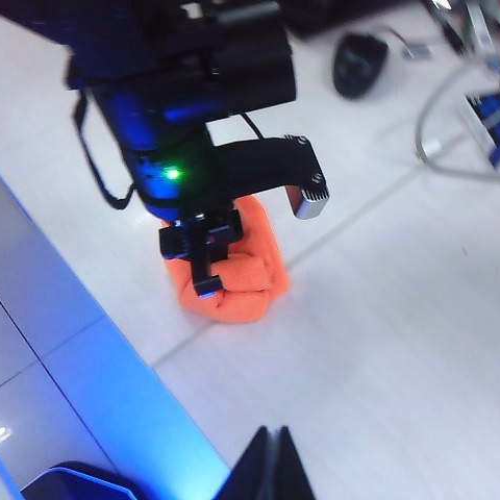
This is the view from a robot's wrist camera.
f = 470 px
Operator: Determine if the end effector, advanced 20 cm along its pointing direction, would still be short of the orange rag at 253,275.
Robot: yep
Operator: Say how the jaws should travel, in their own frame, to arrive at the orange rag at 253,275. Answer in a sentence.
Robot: Go 4.7 cm to the left, 13.5 cm down and 24.8 cm forward.
